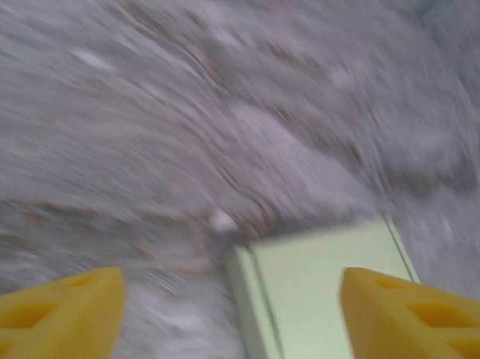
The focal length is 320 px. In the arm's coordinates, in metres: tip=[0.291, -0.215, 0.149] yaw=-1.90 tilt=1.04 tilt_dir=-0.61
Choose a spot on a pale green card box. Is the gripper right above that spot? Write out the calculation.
Pale green card box: pixel (284, 279)
Going straight down, the gripper lands at: (139, 319)
Gap right in the picture ≈ 0.087 m
Gap up in the picture ≈ 0.027 m
Picture right, in the arm's axes = (cos(yaw), sin(yaw)) = (cos(-1.90), sin(-1.90)) = (-0.323, -0.946)
Picture up, in the arm's axes = (-sin(yaw), cos(yaw)) = (0.946, -0.323)
Move = gap right × picture right + gap up × picture up = 0.087 × (-0.323, -0.946) + 0.027 × (0.946, -0.323) = (-0.003, -0.091) m
New position = tip + move = (0.291, -0.215) + (-0.003, -0.091) = (0.288, -0.306) m
Distance to move = √((-0.003)² + (-0.091)²) = 0.091 m
Lined up (within 0.02 m)? 0.091 ≥ 0.02, so no
